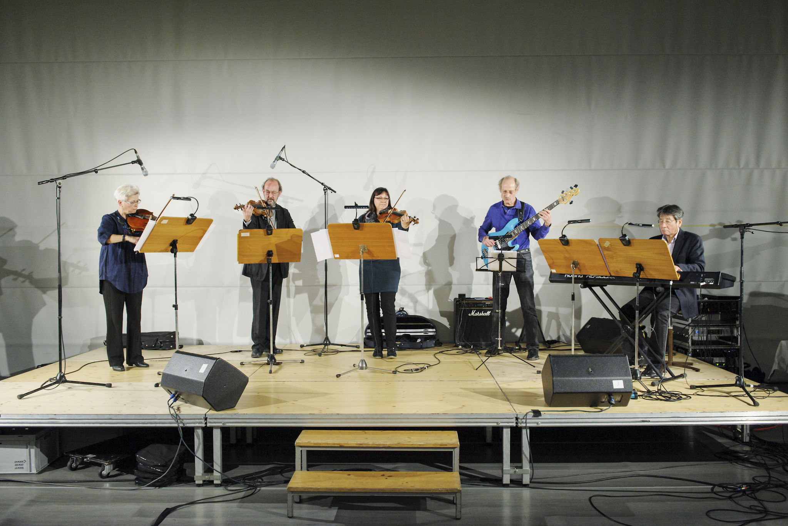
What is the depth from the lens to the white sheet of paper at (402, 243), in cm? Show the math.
Edges: (396, 228), (402, 258)
Actual size across the view: about 24.1 cm
Size in pixels = sqrt((402 - 396)^2 + (258 - 228)^2) = 31 px
Focal length: about 530 px
Depth = focal length * actual size / size in pixels = 530 * 24.1 / 31 = 412.0 cm
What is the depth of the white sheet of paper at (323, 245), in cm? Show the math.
Edges: (319, 230), (326, 259)
Actual size across the view: about 23.8 cm
Size in pixels = sqrt((326 - 319)^2 + (259 - 230)^2) = 30 px
Depth = focal length * actual size / size in pixels = 530 * 23.8 / 30 = 420.5 cm
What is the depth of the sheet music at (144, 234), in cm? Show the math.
Edges: (153, 220), (136, 251)
Actual size across the view: about 26.4 cm
Size in pixels = sqrt((153 - 136)^2 + (251 - 220)^2) = 35 px
Depth = focal length * actual size / size in pixels = 530 * 26.4 / 35 = 399.8 cm
